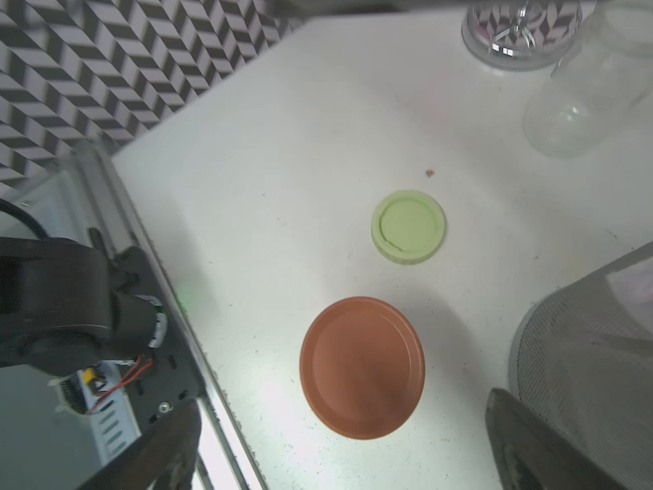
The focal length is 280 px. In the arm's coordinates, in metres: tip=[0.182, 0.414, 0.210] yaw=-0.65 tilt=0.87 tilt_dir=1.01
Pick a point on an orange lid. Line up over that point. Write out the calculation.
Orange lid: at (345, 370)
Going straight down, the gripper lands at: (345, 395)
Gap right in the image ≈ 0.001 m
Gap up in the image ≈ 0.014 m
Image right, in the arm's axes = (cos(yaw), sin(yaw)) = (cos(-0.65), sin(-0.65)) = (0.796, -0.605)
Image up, in the arm's axes = (-sin(yaw), cos(yaw)) = (0.605, 0.796)
Move = gap right × image right + gap up × image up = 0.001 × (0.796, -0.605) + 0.014 × (0.605, 0.796) = (0.009, 0.011) m
New position = tip + move = (0.182, 0.414) + (0.009, 0.011) = (0.191, 0.425) m
Distance to move = √(0.009² + 0.011²) = 0.014 m
Lined up already (within 0.02 m)? 0.014 < 0.02, so yes
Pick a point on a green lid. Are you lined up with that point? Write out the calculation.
Green lid: at (409, 224)
Going straight down, the gripper lands at: (345, 395)
Gap right in the image ≈ 0.075 m
Gap up in the image ≈ 0.161 m
Image right, in the arm's axes = (cos(yaw), sin(yaw)) = (cos(-0.65), sin(-0.65)) = (0.796, -0.605)
Image up, in the arm's axes = (-sin(yaw), cos(yaw)) = (0.605, 0.796)
Move = gap right × image right + gap up × image up = 0.075 × (0.796, -0.605) + 0.161 × (0.605, 0.796) = (0.157, 0.083) m
New position = tip + move = (0.182, 0.414) + (0.157, 0.083) = (0.339, 0.497) m
Distance to move = √(0.157² + 0.083²) = 0.178 m
Lined up (within 0.02 m)? 0.178 ≥ 0.02, so no
